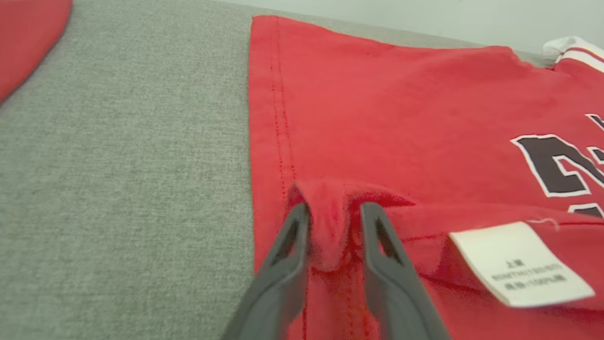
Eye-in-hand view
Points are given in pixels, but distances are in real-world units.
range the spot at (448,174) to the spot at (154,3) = 0.228 m.
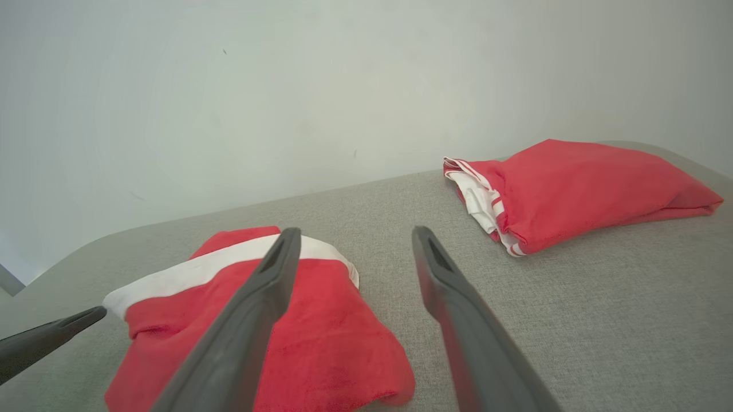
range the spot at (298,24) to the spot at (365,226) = 0.377 m.
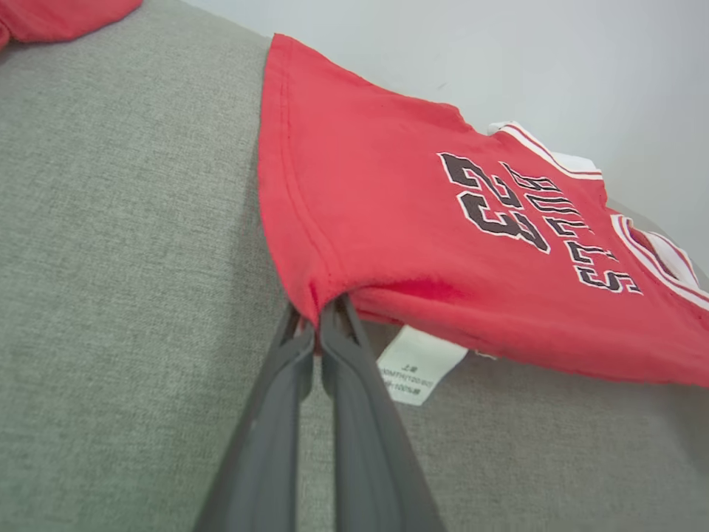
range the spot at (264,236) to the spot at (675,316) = 0.317 m.
